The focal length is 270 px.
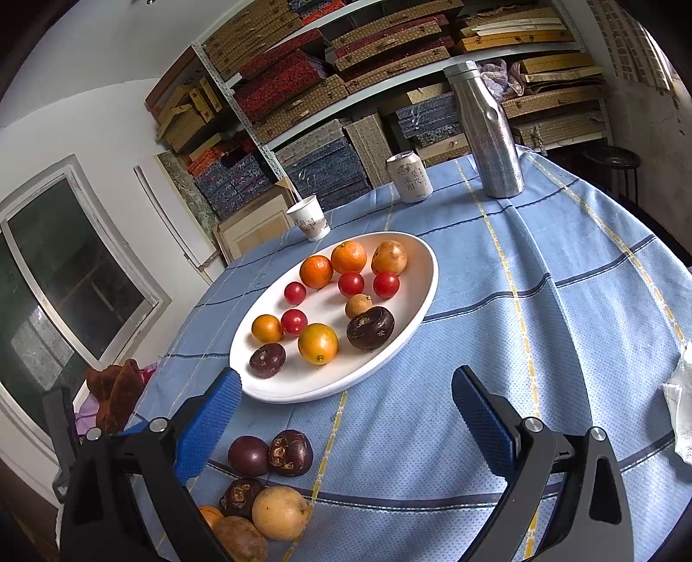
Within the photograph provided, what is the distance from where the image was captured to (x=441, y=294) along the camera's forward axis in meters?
0.255

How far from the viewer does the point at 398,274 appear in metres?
0.287

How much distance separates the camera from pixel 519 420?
66mm

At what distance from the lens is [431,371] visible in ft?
0.645

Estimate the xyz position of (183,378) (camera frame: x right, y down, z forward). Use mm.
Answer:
(-290, 147, 388)

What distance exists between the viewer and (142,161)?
1137mm

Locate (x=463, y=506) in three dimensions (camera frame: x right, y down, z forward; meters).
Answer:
(0.067, 0.122, 0.107)

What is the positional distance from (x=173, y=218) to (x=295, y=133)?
903 mm

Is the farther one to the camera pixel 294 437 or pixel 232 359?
pixel 232 359

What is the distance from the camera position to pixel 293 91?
0.959 m

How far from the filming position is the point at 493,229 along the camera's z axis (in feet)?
0.947

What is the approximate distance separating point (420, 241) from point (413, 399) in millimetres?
168

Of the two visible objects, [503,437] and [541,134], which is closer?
[503,437]

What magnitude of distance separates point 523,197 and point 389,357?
311 mm

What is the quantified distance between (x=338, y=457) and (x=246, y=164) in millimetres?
1626

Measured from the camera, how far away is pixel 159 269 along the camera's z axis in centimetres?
124.3

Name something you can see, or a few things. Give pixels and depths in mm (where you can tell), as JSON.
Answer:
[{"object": "paper cup", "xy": [309, 218], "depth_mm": 528}, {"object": "window", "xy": [64, 276]}, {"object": "bottle", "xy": [488, 134], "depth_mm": 281}]

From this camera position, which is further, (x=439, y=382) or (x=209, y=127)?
(x=209, y=127)
